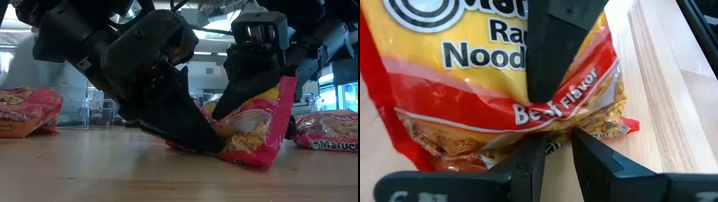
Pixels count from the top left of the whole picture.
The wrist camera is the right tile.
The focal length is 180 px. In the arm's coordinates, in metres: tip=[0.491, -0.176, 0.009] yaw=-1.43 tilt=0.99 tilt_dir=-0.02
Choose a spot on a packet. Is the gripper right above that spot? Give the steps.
Packet: pixel (489, 84)
Spot straight below the gripper: (557, 134)
Gap right in the image: about -0.040 m
Gap up in the image: about -0.002 m
Image right, in the arm's axes = (cos(yaw), sin(yaw)) = (cos(-1.43), sin(-1.43)) = (0.140, -0.990)
Image up, in the arm's axes = (-sin(yaw), cos(yaw)) = (0.990, 0.140)
Move = gap right * image right + gap up * image up = -0.040 * (0.140, -0.990) + (-0.002) * (0.990, 0.140) = (-0.008, 0.039) m
Goal = tip + move = (0.491, -0.176) + (-0.008, 0.039) = (0.483, -0.137) m
Distance to move = sqrt((-0.008)^2 + 0.039^2) = 0.040 m
Lined up (within 0.02 m)? 0.040 >= 0.02, so no
